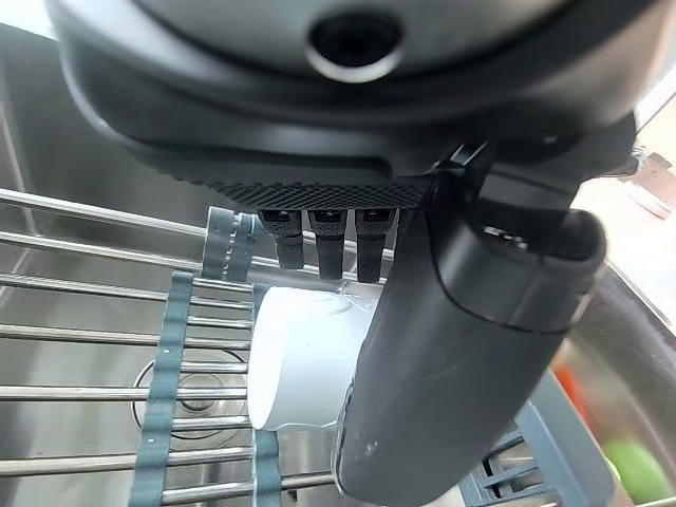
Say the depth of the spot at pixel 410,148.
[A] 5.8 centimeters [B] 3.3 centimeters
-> A
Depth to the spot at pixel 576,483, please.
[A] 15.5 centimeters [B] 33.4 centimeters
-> A
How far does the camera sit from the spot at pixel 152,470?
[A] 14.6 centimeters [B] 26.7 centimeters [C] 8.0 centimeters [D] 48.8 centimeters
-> A
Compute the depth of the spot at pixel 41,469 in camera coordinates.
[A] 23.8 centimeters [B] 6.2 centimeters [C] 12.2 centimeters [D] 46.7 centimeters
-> C
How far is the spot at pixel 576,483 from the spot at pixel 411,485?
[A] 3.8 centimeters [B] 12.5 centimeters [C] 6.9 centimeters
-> B
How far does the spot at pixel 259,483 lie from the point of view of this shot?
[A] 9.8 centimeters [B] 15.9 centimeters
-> B
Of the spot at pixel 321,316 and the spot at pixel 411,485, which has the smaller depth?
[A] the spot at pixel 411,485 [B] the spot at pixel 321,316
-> A
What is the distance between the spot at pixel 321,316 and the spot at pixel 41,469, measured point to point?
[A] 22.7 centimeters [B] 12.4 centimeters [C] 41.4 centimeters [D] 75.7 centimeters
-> B
